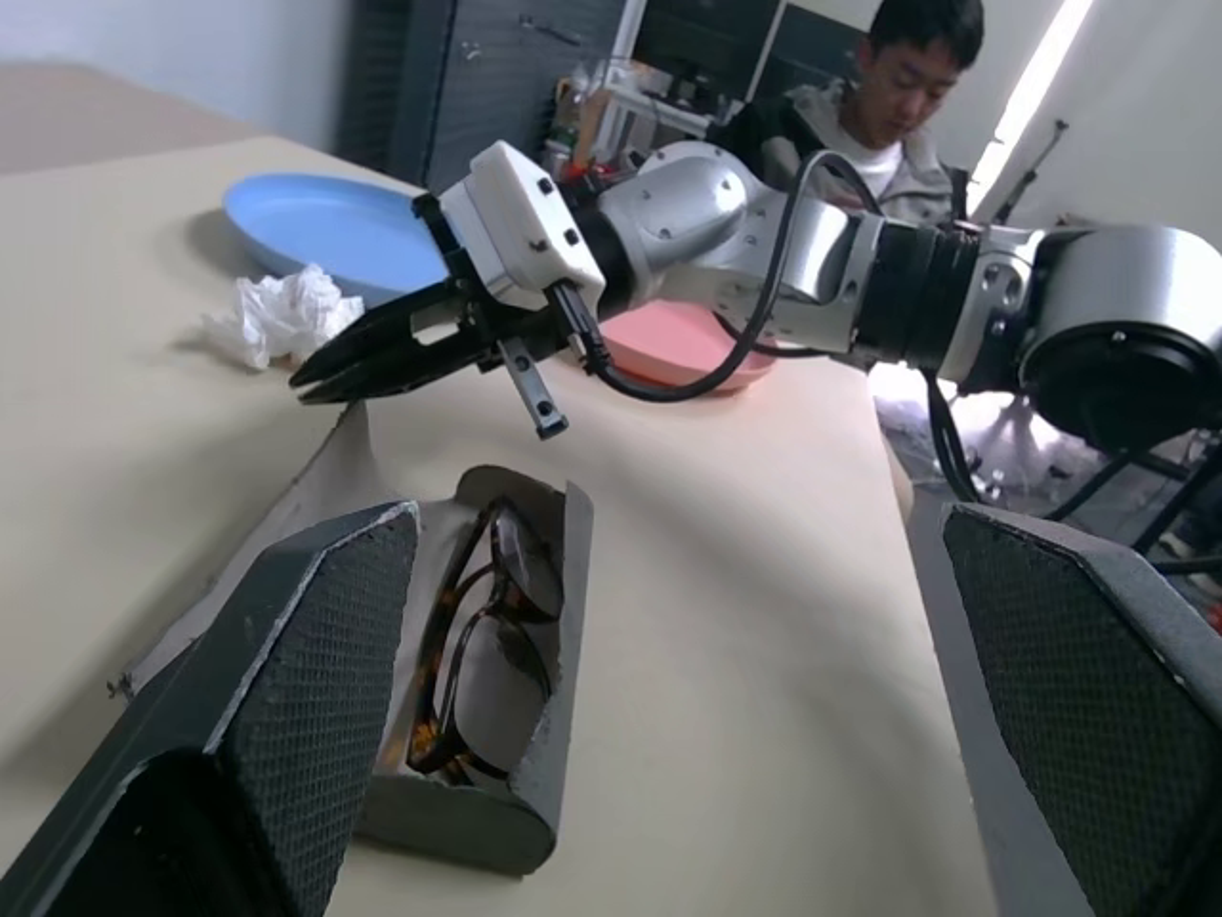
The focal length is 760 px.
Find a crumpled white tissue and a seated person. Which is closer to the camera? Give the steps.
Crumpled white tissue: at (275, 312), depth ~ 38.4 cm
Seated person: at (898, 88), depth ~ 108.8 cm
Compare the depths: 38.4 < 108.8
Answer: crumpled white tissue
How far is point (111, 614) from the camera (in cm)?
23.1
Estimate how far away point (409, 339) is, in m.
0.29
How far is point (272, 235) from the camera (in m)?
0.51
